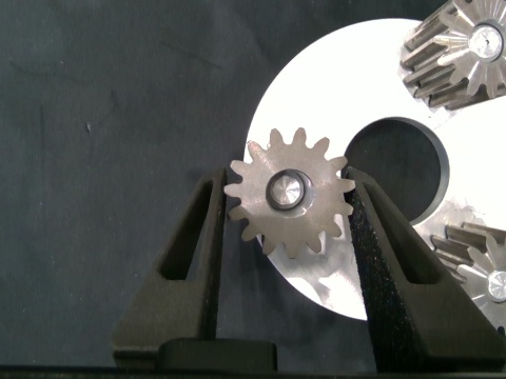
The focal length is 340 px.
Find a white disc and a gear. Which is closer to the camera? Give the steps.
White disc: at (336, 90), depth: about 15.1 cm
Gear: at (290, 191), depth: about 12.0 cm
Comparison: 12.0 < 15.1
Answer: gear
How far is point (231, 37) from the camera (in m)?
0.16
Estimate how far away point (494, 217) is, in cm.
15.4
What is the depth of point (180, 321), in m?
0.07
